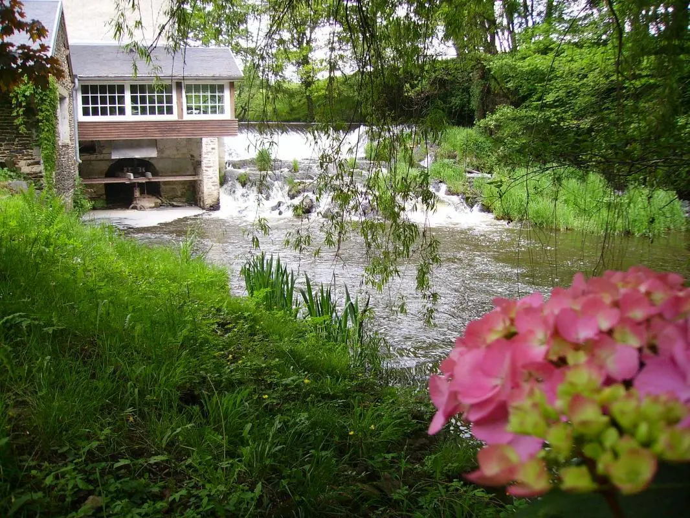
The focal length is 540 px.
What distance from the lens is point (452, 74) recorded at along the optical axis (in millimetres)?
4609

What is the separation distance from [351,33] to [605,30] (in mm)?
1876

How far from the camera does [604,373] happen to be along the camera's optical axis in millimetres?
542

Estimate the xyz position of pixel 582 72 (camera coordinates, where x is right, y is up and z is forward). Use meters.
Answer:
(3.20, 2.52, 7.34)

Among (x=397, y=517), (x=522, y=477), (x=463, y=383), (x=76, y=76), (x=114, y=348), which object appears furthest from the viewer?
(x=76, y=76)

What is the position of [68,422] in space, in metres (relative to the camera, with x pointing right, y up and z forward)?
(-1.14, -0.67, 2.24)

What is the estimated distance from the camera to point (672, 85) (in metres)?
2.83

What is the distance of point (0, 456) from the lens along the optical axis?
1922 mm

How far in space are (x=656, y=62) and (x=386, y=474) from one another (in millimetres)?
2594

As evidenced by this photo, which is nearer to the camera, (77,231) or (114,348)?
(114,348)

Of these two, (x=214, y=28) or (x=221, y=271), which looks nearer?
(x=214, y=28)

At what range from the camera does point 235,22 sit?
3.86 metres

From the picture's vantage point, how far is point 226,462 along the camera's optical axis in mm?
2283

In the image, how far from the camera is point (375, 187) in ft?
12.8

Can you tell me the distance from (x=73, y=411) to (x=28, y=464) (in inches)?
13.8

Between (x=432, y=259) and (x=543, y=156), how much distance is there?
1152 millimetres

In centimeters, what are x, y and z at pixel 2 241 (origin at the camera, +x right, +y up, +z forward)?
(-261, 13, 416)

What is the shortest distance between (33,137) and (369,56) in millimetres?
10645

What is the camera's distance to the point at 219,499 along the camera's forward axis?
2.07 metres

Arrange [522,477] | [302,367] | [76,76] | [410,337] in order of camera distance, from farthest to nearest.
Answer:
[76,76]
[410,337]
[302,367]
[522,477]

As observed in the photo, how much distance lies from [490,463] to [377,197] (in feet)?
10.6

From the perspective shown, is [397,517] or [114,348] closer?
[397,517]

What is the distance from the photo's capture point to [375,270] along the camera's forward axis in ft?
12.6
